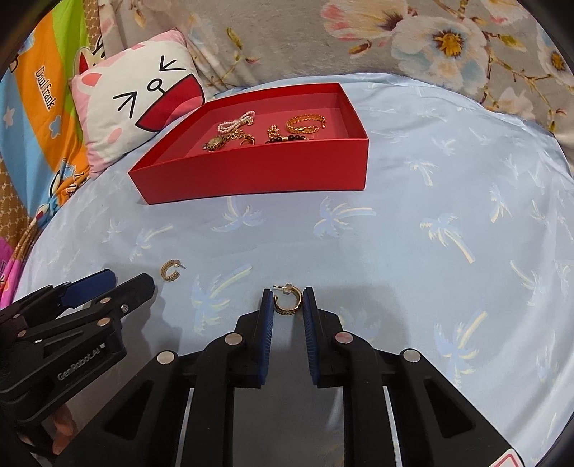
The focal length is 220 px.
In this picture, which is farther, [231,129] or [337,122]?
[231,129]

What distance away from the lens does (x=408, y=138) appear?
0.771ft

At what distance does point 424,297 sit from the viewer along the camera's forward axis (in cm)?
11.6

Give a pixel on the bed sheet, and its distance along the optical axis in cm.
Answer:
[412,251], 13.9 cm

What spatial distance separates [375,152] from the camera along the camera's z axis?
22.5 centimetres

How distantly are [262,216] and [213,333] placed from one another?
0.100 metres

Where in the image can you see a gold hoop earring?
(285, 303)

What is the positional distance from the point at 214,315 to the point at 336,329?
82mm

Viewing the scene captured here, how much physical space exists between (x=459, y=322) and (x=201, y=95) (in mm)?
614

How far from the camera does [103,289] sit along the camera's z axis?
0.445 feet

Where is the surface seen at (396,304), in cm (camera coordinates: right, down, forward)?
(6.4, 3.7, 11.8)

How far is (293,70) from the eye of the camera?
41.0 cm

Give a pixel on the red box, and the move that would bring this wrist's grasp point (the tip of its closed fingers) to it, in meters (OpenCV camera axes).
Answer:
(250, 175), offset (-0.033, -0.093, 0.055)

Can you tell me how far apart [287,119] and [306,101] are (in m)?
0.055

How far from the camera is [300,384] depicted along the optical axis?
98mm

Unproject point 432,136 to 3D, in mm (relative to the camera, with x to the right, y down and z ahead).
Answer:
(199, -145, 233)

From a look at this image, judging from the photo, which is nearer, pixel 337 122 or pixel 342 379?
pixel 342 379

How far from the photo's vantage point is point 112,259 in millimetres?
176

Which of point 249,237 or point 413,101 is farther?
point 413,101

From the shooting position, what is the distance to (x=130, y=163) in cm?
34.3
